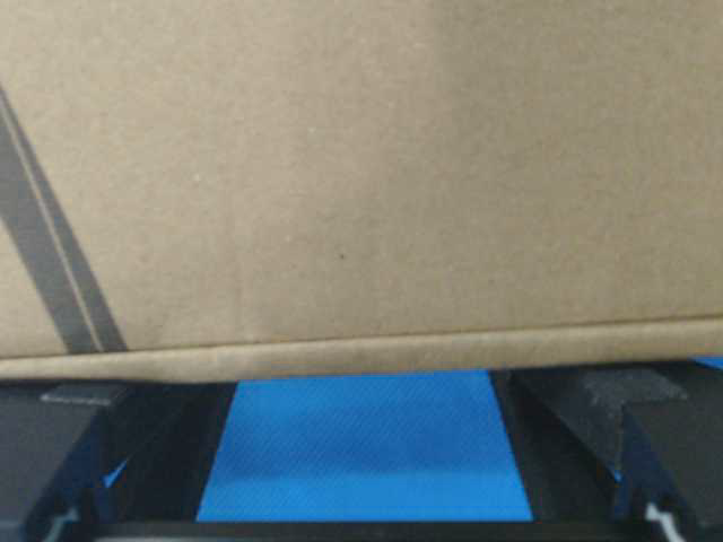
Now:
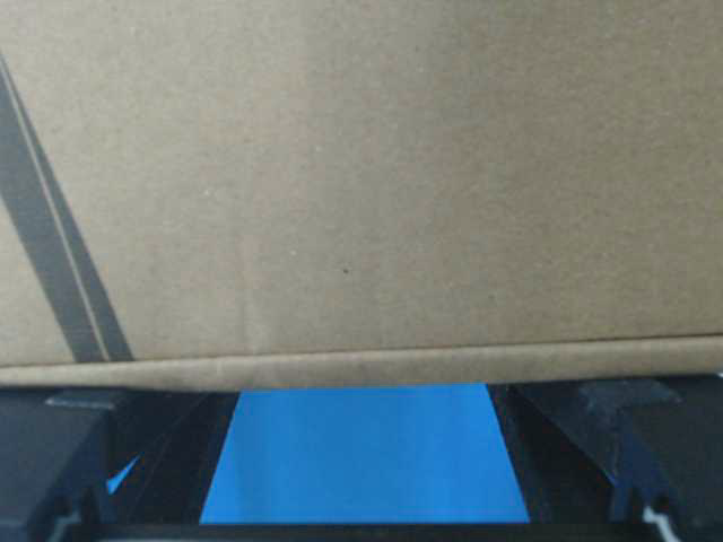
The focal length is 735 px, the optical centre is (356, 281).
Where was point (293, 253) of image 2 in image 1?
moved
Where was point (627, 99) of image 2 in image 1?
moved
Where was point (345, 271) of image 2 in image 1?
moved
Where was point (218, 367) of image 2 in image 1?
moved
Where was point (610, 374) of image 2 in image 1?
moved
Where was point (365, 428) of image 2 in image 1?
out of view
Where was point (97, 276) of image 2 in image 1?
moved
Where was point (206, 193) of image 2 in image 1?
moved
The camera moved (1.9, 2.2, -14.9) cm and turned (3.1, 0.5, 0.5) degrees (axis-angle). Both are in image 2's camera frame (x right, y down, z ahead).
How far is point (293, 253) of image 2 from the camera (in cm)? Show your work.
In image 1: it moved, so can't triangulate
Estimated depth ≈ 9.3 cm
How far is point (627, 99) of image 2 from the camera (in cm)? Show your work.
In image 1: it moved, so can't triangulate
Estimated depth ≈ 8.5 cm
